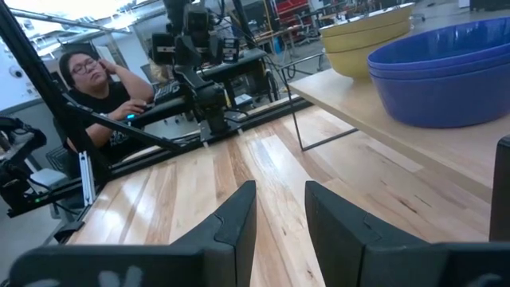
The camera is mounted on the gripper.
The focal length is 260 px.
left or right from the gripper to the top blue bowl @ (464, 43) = right
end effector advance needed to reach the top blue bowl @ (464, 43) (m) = 0.164
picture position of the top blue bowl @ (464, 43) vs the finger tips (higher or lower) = higher
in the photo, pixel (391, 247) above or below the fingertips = below
